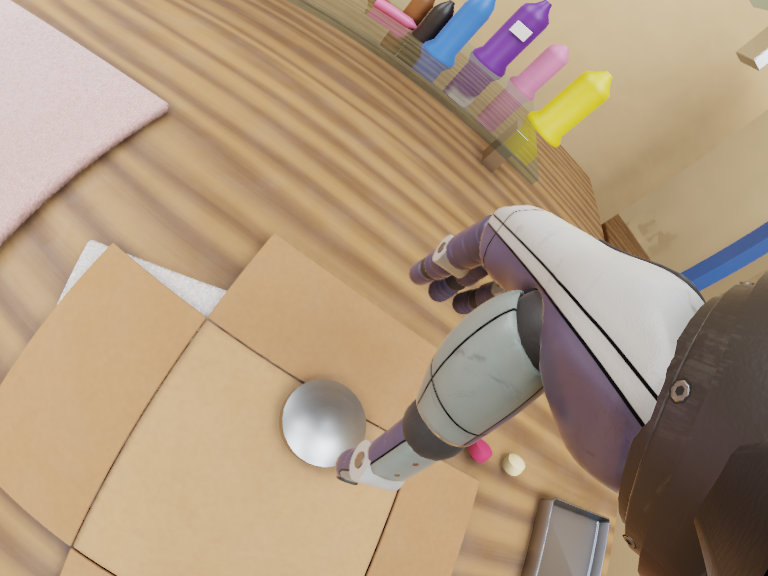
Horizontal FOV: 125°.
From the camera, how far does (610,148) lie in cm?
109.4

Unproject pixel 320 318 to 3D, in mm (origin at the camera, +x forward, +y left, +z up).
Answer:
(287, 53, -25)

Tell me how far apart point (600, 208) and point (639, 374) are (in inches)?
61.96

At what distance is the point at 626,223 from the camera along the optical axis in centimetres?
85.7

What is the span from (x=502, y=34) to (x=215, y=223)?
0.651 meters

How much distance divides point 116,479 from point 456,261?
0.244 m

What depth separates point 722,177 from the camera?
569 mm

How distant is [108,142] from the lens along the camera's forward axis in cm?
24.0

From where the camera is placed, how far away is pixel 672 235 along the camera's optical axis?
67.2 centimetres

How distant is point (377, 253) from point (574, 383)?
1.067 feet

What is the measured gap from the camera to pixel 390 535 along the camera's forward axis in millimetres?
233

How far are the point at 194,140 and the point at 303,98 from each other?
7.19 inches

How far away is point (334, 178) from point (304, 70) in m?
0.230

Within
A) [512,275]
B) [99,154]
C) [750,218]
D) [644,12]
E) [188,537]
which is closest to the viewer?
[512,275]

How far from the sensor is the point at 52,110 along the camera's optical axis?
0.683 feet

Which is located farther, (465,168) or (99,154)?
(465,168)

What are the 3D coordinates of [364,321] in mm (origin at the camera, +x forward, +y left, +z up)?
(309, 17, -30)

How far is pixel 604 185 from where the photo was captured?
1.212m

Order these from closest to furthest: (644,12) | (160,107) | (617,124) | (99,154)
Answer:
(99,154) → (160,107) → (644,12) → (617,124)

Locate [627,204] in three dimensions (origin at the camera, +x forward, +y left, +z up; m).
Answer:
(1.220, -1.040, 0.357)

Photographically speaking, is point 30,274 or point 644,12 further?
point 644,12

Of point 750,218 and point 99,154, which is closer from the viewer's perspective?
point 99,154

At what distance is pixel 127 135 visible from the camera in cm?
25.9
